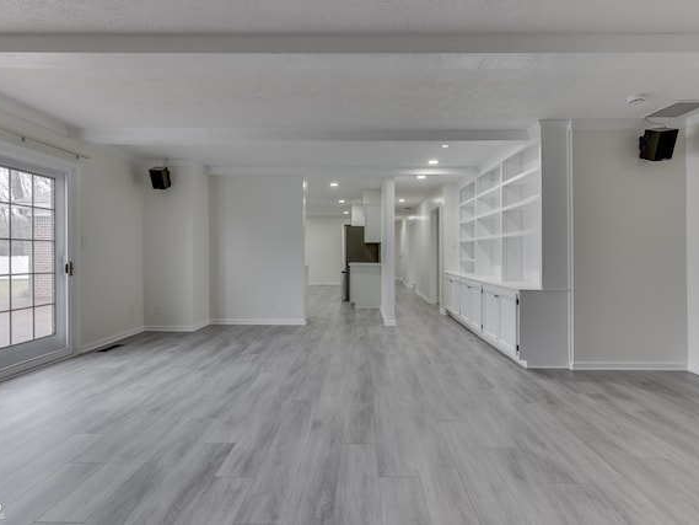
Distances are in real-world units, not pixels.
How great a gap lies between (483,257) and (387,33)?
15.1 feet

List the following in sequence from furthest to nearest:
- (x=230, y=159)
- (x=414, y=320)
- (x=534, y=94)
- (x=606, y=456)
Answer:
(x=414, y=320)
(x=230, y=159)
(x=534, y=94)
(x=606, y=456)

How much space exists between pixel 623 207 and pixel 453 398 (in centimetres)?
282

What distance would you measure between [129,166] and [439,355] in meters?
5.15

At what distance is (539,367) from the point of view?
4.10 metres

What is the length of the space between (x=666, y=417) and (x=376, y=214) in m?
6.33

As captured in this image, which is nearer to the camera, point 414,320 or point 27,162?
point 27,162

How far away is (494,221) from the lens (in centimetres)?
609

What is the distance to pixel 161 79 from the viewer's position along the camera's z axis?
318 cm

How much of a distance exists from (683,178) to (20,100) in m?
6.74

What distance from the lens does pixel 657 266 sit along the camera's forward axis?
3.99 metres

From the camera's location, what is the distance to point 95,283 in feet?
16.5

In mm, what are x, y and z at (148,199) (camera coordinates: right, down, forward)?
(-3157, -984, 6097)

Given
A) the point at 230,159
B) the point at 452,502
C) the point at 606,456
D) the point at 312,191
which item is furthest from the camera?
the point at 312,191

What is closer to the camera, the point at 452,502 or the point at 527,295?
the point at 452,502

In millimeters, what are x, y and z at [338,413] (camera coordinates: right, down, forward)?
(-82, 1165, 2949)

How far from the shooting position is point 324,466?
220 cm

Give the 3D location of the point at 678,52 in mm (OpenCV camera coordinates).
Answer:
(2175, -1386, 2460)

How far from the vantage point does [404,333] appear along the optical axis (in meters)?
5.95

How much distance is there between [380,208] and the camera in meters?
8.53

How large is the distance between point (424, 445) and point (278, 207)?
5009 mm

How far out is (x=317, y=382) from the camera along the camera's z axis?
367 centimetres

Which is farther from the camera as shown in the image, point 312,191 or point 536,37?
point 312,191
